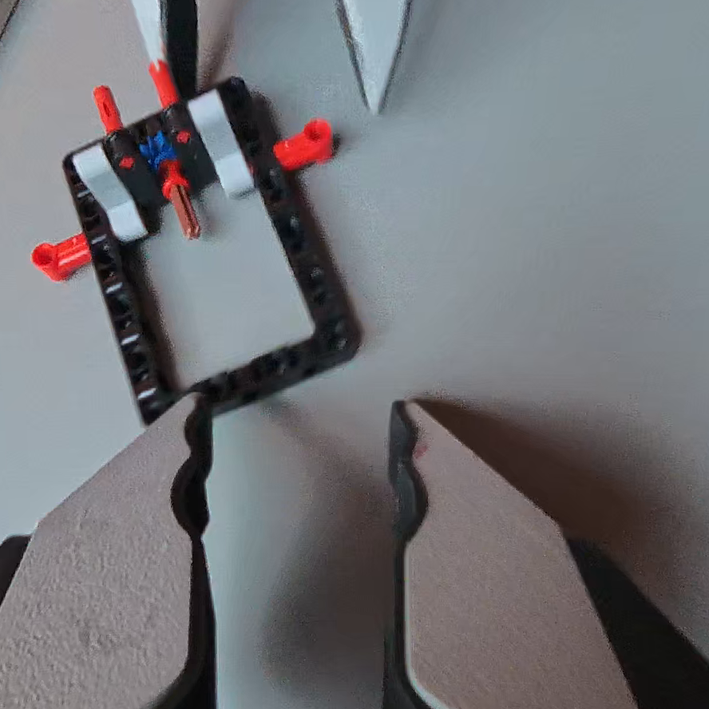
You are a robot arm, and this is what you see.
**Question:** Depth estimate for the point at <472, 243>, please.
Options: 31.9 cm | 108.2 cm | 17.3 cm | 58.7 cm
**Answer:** 17.3 cm

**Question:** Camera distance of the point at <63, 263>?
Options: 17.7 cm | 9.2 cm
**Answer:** 17.7 cm

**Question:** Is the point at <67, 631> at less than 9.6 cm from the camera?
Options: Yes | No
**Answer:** Yes

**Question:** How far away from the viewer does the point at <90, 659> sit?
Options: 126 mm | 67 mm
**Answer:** 67 mm

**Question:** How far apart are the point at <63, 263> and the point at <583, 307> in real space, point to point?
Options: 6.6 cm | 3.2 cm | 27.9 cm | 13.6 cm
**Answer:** 13.6 cm

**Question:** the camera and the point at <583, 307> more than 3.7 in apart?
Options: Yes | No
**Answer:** Yes

